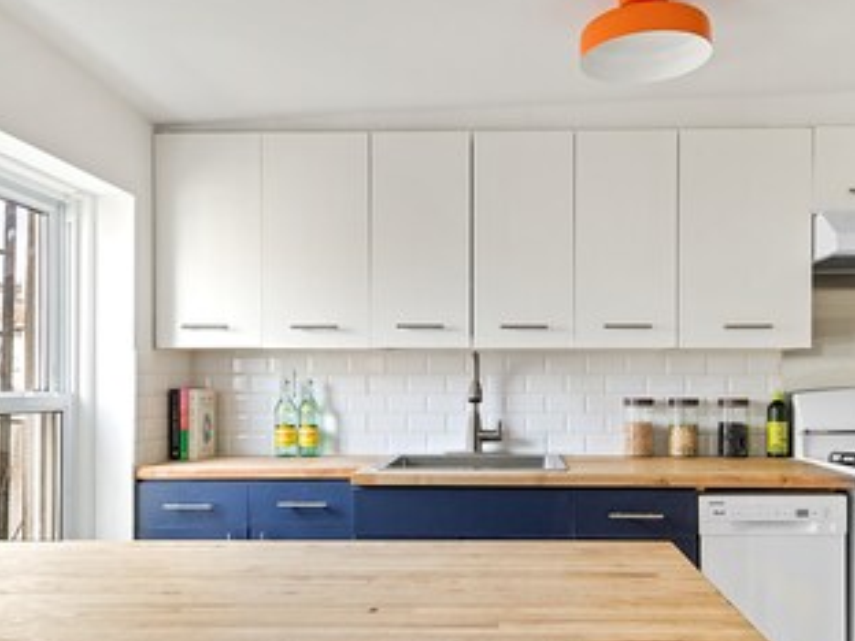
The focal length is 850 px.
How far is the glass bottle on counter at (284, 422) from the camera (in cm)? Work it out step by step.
Endpoints: (287, 378), (286, 456)
Actual size ≈ 31.3 cm
Size in the image = √((287 - 286)² + (456 - 378)²) = 78 px
Distance from the camera = focal length · actual size / size in the image = 850 · 31.3 / 78 = 341.1 cm
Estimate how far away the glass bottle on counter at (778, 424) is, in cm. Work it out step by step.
Endpoints: (778, 391), (778, 458)
Actual size ≈ 25.6 cm
Size in the image = 458 - 391 = 67 px
Distance from the camera = focal length · actual size / size in the image = 850 · 25.6 / 67 = 324.8 cm
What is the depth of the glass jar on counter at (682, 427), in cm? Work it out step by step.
Endpoints: (684, 397), (683, 458)
Actual size ≈ 23.8 cm
Size in the image = √((684 - 683)² + (458 - 397)²) = 61 px
Distance from the camera = focal length · actual size / size in the image = 850 · 23.8 / 61 = 331.6 cm
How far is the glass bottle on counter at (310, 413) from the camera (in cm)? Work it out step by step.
Endpoints: (310, 378), (310, 456)
Actual size ≈ 31.0 cm
Size in the image = 456 - 378 = 78 px
Distance from the camera = focal length · actual size / size in the image = 850 · 31.0 / 78 = 337.8 cm
